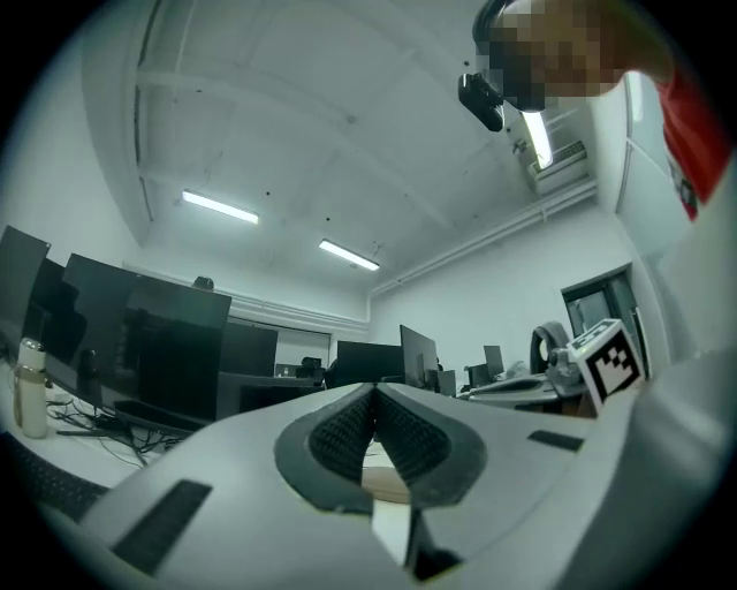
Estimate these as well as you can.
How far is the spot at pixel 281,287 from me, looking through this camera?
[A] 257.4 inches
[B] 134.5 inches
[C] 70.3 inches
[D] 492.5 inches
[B] 134.5 inches

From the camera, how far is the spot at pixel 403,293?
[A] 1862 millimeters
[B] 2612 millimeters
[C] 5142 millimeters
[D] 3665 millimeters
[D] 3665 millimeters

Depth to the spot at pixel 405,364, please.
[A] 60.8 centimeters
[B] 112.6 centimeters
[A] 60.8 centimeters

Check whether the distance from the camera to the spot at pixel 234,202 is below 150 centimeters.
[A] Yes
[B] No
[B] No

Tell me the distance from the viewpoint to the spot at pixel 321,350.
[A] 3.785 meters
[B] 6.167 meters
[A] 3.785 meters

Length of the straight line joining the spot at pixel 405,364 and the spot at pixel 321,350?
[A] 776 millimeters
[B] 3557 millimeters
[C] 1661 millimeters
[B] 3557 millimeters

